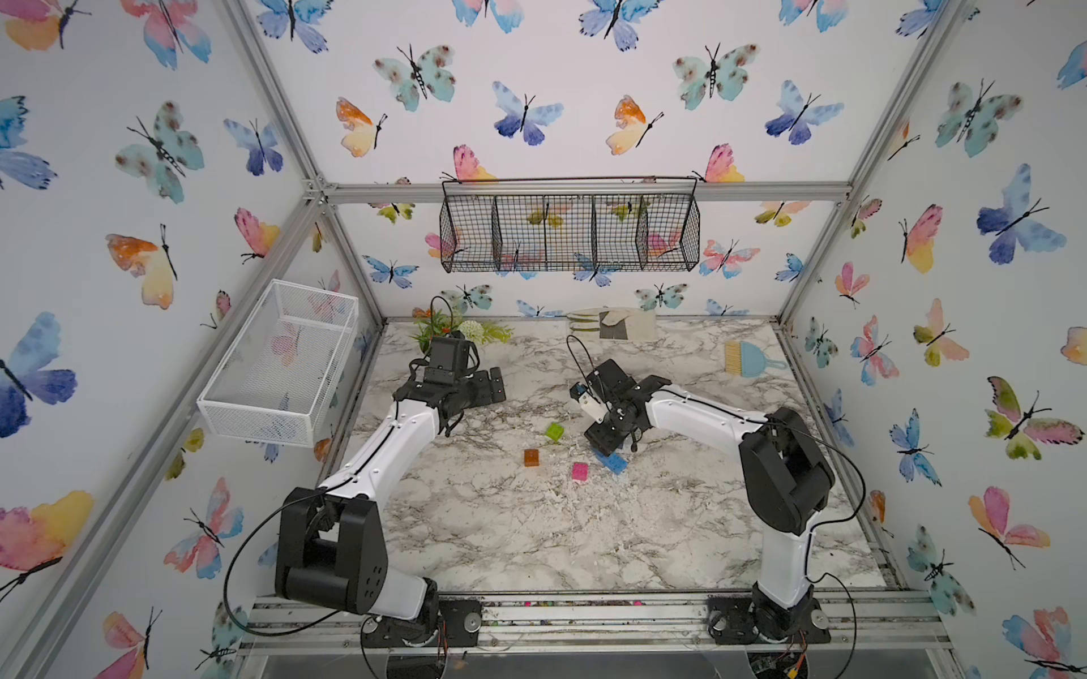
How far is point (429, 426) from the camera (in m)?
0.595
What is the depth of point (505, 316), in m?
1.279
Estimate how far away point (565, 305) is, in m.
1.247
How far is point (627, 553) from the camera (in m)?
0.835
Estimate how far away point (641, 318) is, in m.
1.240
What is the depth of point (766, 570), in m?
0.633
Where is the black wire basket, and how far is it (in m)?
(663, 233), 1.018 m
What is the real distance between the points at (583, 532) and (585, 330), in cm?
56.8
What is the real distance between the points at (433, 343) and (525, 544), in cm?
44.5
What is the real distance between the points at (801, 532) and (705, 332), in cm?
75.4
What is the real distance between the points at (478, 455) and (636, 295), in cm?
62.1
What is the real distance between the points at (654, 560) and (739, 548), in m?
0.172
